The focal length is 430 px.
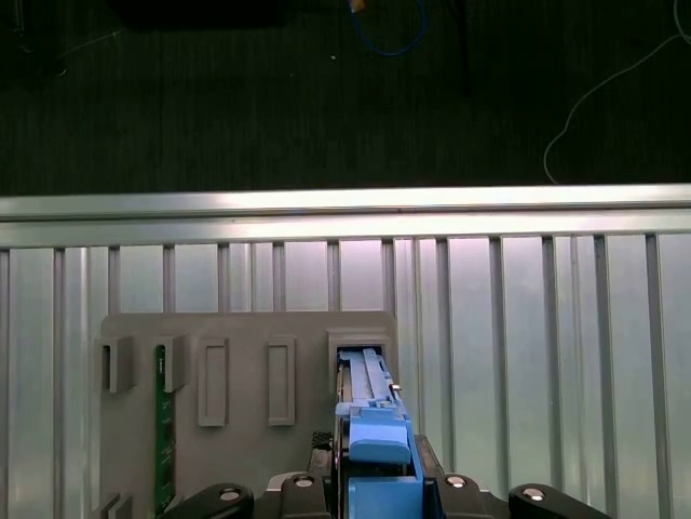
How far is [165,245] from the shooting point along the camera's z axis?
1.004 feet

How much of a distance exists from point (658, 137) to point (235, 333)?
1.352 m

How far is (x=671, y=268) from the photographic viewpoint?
0.318 meters

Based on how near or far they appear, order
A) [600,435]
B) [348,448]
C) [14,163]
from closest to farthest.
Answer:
[348,448] < [600,435] < [14,163]

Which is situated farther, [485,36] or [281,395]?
[485,36]

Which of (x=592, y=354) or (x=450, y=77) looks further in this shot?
(x=450, y=77)

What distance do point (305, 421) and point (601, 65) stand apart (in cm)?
133.6

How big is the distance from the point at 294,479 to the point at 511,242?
25.5 cm

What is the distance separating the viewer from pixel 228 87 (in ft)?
3.710

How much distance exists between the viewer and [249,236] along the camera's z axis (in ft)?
1.008

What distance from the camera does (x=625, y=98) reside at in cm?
117.8

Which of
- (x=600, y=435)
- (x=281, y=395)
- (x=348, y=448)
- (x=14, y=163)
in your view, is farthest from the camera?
(x=14, y=163)

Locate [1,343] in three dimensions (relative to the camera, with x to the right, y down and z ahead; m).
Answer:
(-0.245, 0.056, 0.301)

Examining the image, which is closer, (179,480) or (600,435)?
(179,480)

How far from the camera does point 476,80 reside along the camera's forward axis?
1.160 metres

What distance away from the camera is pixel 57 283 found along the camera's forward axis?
30.4 cm

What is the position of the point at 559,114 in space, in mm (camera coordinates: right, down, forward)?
(589, -416, 1167)

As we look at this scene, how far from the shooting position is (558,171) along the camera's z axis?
1.159 m

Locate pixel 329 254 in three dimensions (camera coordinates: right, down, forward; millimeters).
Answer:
(-12, -8, 311)

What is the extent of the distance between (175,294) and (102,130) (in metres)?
1.039

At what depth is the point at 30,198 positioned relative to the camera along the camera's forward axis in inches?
11.93

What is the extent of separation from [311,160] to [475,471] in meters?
0.945

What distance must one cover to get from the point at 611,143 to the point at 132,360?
1.308m
